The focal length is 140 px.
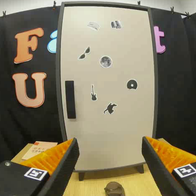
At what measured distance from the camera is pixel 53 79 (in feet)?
2.96

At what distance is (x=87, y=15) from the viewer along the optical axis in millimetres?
371

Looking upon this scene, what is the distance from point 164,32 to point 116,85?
36.76 inches

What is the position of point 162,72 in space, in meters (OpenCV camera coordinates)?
(0.505, -0.223, 0.966)

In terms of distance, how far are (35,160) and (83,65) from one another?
34.7 centimetres

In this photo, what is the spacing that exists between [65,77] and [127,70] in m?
0.20

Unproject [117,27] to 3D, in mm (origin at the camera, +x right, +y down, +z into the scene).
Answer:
(62, -265, 390)

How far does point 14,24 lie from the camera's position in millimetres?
814

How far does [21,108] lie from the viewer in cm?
90.1

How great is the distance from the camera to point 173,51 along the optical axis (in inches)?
37.63

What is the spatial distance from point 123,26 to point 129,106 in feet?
1.00

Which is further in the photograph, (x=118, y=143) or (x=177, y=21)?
(x=177, y=21)

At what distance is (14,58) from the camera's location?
854 mm

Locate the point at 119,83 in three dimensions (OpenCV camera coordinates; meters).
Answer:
(0.068, -0.051, 0.418)

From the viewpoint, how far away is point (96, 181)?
1.511ft

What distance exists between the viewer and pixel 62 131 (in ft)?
1.37

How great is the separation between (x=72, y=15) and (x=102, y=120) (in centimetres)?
41.0

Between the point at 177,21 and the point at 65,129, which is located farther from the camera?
the point at 177,21

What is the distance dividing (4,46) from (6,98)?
0.47 metres

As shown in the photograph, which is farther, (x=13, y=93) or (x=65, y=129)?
(x=13, y=93)

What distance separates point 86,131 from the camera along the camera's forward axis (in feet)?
1.39
